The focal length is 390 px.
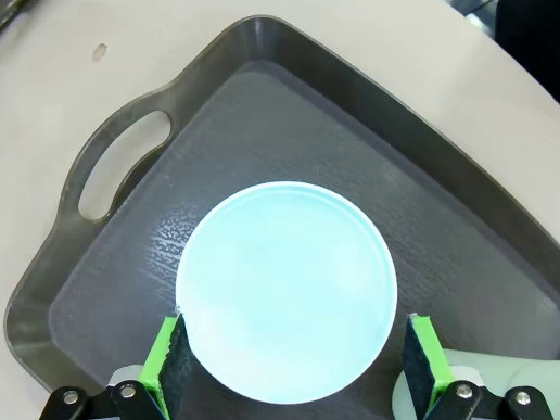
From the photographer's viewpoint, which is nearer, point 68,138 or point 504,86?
point 68,138

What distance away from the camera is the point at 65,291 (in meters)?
0.23

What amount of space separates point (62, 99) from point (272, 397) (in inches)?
9.84

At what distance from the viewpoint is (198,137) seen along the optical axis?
259 millimetres

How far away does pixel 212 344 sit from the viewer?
18.3cm

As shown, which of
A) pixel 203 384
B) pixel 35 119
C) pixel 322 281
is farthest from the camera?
pixel 35 119

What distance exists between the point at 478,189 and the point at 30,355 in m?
0.33

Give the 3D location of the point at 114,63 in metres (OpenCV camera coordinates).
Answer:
(-0.125, -0.111, 0.266)

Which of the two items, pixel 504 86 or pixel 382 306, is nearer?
pixel 382 306

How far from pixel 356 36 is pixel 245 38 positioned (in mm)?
93

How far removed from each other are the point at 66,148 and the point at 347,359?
23.1 cm

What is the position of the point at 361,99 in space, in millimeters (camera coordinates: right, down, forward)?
(56, -77, 262)

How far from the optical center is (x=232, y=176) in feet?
0.84

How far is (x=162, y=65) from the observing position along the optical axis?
269mm

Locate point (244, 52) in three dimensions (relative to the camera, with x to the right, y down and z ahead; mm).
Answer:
(-26, -112, 266)

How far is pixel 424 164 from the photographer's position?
0.27 metres

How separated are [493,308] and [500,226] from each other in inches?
2.46

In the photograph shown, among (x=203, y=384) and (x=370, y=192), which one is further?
(x=370, y=192)

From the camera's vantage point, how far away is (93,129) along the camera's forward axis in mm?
256

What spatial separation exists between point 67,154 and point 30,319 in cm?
11.6

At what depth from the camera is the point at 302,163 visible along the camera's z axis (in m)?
0.26

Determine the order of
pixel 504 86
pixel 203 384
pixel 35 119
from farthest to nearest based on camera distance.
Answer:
pixel 504 86, pixel 35 119, pixel 203 384

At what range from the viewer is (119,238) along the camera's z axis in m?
0.24
